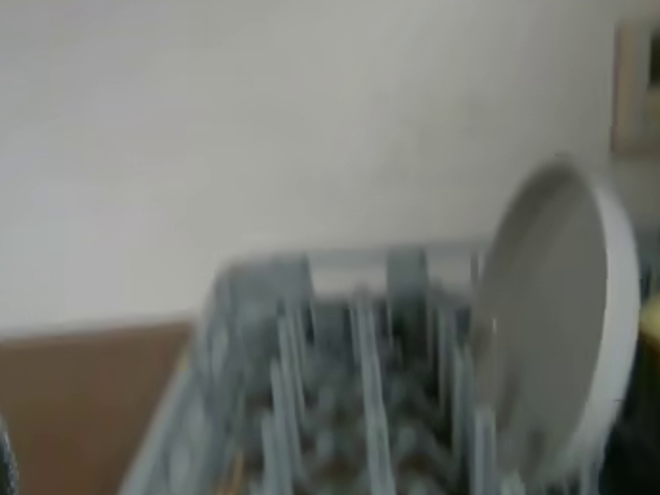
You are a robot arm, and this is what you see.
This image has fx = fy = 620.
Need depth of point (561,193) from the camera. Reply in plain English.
The camera sees point (561,193) at a depth of 357 mm.
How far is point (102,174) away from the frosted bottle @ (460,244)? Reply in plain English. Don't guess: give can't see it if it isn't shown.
can't see it
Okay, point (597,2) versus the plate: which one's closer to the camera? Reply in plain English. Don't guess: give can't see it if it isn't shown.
Of point (597,2) and the plate, the camera is closer to the plate.
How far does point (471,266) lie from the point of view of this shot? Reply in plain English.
Relative to the camera, point (471,266) sits at a depth of 535 mm.
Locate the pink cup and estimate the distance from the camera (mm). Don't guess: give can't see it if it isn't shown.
can't see it
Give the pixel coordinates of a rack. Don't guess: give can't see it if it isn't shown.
(349,400)
